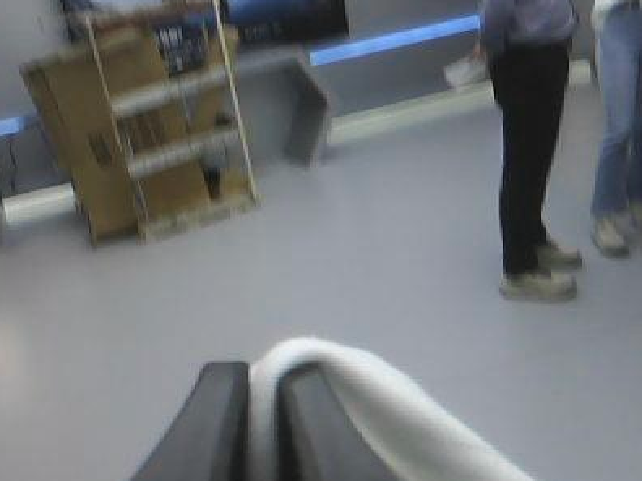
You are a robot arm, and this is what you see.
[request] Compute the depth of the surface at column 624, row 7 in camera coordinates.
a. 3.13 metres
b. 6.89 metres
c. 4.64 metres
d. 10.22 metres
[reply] a
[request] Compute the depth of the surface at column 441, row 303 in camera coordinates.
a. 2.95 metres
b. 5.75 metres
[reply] a
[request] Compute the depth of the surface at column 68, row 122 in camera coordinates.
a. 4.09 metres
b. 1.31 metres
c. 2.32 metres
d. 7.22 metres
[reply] a
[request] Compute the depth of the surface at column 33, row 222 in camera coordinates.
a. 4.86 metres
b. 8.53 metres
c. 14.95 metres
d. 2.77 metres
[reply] a
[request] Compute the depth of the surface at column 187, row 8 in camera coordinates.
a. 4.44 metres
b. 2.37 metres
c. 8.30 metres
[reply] a
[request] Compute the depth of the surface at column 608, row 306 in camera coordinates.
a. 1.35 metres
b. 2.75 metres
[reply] b
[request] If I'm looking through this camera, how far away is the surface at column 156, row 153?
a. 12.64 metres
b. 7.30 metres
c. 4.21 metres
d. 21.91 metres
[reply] c
